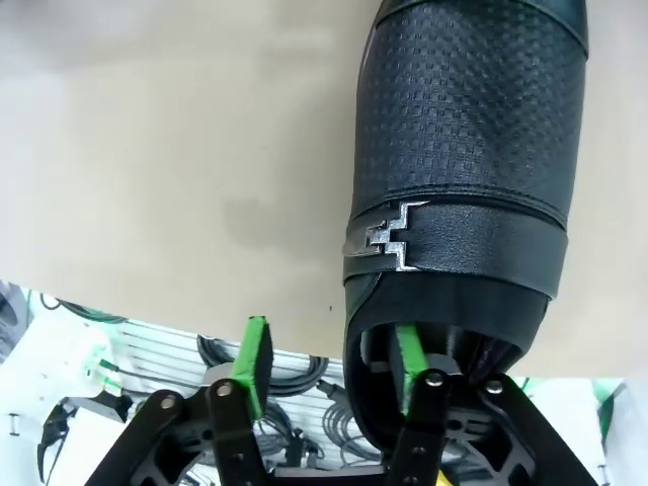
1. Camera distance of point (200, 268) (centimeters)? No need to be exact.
24
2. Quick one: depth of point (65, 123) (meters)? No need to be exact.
0.19
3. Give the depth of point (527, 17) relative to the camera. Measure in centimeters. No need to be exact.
10
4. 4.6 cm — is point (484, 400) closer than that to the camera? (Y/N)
N
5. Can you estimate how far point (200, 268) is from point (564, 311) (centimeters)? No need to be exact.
25
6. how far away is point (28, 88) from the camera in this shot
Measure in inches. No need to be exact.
7
